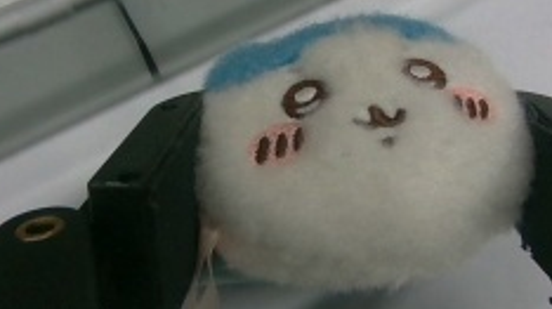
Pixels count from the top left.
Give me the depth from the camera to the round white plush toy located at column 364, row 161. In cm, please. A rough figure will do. Somewhere near 7 cm.
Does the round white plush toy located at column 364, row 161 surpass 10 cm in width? No
